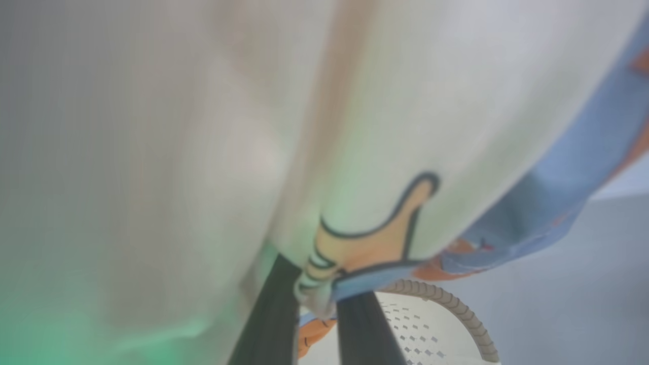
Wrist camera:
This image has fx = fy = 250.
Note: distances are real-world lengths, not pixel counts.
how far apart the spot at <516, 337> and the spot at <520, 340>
0.8 centimetres.
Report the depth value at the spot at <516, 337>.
34.5 centimetres.
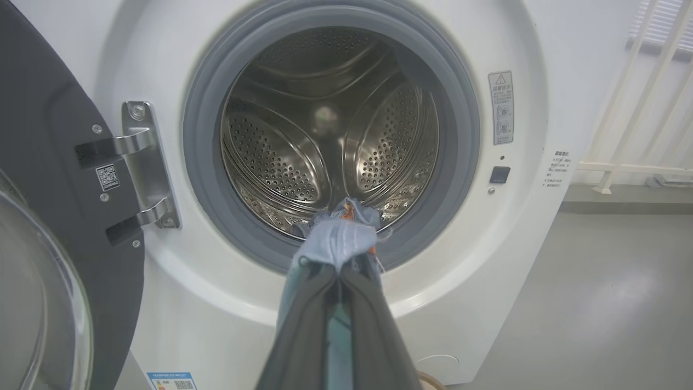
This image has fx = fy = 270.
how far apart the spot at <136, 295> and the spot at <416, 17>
38.1 centimetres.
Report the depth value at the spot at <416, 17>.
25.3 centimetres.
